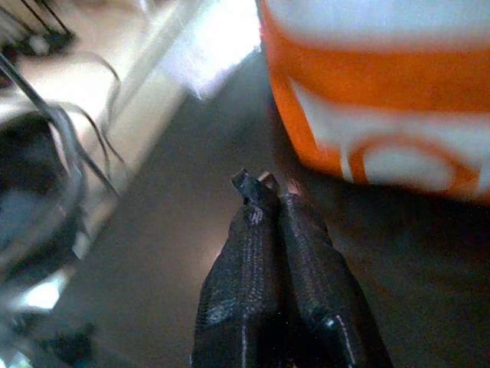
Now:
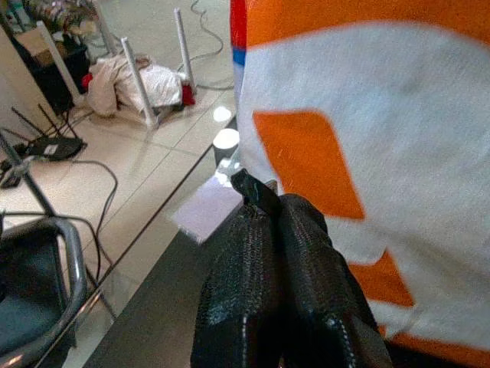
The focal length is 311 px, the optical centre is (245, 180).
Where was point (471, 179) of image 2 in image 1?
out of view
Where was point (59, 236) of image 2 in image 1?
[49, 124]
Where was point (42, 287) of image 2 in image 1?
[40, 177]
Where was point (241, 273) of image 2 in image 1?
on the gripper
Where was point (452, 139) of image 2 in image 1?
out of view
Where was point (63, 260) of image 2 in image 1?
[58, 149]
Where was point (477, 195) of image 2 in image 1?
out of view
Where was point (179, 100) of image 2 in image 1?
out of view
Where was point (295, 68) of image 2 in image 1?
out of view
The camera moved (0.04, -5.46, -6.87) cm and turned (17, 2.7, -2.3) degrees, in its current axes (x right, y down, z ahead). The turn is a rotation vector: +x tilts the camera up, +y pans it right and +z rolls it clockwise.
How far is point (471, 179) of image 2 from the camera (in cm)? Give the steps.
In image 1: out of view, so can't triangulate
Depth ≈ 9.8 cm
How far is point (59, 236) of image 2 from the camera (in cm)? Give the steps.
In image 1: (49, 124)
Lens distortion: small
Corrected for the turn = (49, 124) rotated by (-17, -2.7, 2.3) degrees = (31, 208)
Shift in x = 31 - 59 = -28 px
Pixels from centre = 31 - 245 = -214 px
Depth = (focal length · move right - pixels from centre · move ahead) / shift = (311 · 0.04 - (-214) · (-6.87)) / (-28) = (12.44 - 1470.18) / (-28) = -1457.74 / (-28) = 52.1 cm
